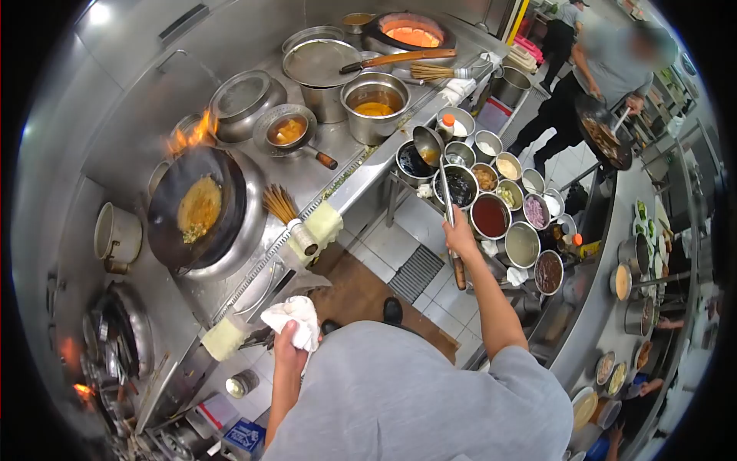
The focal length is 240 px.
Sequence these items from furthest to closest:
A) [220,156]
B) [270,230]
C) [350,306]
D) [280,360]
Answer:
[350,306], [270,230], [220,156], [280,360]

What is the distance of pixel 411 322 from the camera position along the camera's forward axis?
1.425 metres

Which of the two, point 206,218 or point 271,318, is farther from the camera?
point 206,218

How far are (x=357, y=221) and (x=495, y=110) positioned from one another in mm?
1473

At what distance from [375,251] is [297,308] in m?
1.187

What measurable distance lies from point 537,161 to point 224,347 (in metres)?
2.595

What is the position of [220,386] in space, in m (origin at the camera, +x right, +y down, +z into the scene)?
(-1.270, 1.305, 1.337)

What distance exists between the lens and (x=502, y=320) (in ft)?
1.323

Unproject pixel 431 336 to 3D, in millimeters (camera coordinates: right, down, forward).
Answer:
(405, 713, 1449)

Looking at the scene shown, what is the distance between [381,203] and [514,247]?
2.474 ft

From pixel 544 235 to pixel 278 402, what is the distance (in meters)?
0.918

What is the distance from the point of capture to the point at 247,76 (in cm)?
84.4

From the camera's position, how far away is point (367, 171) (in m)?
0.815

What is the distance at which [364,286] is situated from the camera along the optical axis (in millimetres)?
1524

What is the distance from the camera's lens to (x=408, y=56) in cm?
64.2

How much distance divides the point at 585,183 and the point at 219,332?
3175mm

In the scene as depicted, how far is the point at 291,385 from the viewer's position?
1.223ft

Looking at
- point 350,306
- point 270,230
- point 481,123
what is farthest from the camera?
point 481,123

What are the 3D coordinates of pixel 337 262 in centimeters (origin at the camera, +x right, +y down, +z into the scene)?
(-22.3, 20.6, 153.1)

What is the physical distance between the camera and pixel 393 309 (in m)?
1.462

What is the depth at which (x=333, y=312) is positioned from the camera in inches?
58.38

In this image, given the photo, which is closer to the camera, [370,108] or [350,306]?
[370,108]

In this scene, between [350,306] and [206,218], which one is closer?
[206,218]
